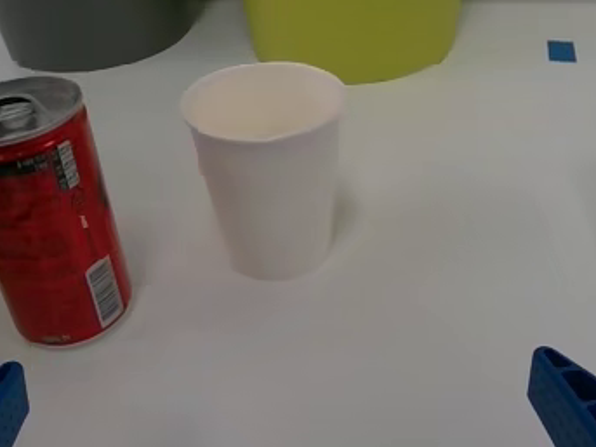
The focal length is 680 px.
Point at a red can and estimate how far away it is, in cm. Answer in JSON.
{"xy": [39, 209], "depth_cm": 24.7}
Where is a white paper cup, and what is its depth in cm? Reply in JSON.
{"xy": [270, 164], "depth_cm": 27.1}
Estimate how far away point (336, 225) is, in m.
0.350
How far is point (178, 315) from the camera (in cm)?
30.4
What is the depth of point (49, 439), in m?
0.253
